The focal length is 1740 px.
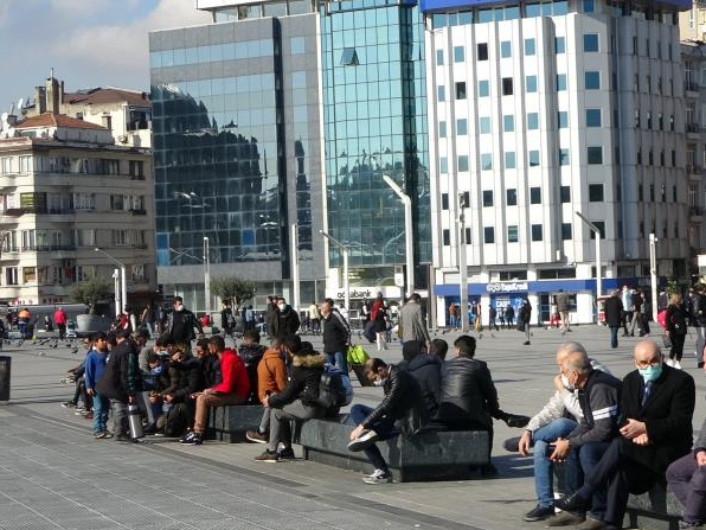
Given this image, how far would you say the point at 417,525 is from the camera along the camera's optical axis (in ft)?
43.2

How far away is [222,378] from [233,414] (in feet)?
1.75

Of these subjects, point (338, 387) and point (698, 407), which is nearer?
point (338, 387)

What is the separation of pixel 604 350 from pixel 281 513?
33.5m

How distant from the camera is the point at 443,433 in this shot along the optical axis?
1621 cm

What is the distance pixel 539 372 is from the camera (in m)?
34.9

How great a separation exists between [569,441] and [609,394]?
0.53 metres

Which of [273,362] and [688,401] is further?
[273,362]

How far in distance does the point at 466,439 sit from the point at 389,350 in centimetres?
3554

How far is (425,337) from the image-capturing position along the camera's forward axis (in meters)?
28.7

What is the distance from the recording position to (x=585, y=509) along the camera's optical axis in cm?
1249

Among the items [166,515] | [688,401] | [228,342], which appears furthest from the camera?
[228,342]

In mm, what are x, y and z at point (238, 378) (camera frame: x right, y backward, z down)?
(-1381, -21178, 1376)

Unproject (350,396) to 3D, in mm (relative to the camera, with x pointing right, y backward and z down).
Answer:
(-32, -19350, 1458)

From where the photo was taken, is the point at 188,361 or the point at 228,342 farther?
the point at 228,342

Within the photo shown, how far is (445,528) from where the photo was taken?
12994 millimetres

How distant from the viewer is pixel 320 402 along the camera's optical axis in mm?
18253

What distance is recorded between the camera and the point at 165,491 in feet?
52.5

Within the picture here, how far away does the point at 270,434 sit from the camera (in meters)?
18.5

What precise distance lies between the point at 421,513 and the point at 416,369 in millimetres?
2849

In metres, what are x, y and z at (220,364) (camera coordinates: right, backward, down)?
(-1.61, -21.42, 1.22)

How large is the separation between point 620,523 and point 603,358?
97.7ft

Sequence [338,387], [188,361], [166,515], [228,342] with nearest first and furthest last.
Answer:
[166,515] → [338,387] → [188,361] → [228,342]
